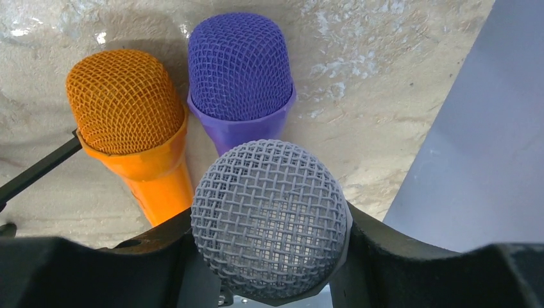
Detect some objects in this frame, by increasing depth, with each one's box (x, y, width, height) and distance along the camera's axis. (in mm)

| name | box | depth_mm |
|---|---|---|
| purple microphone | [187, 13, 109, 143] | 108 |
| orange microphone | [66, 49, 128, 178] | 114 |
| black metal rod | [0, 137, 81, 68] | 133 |

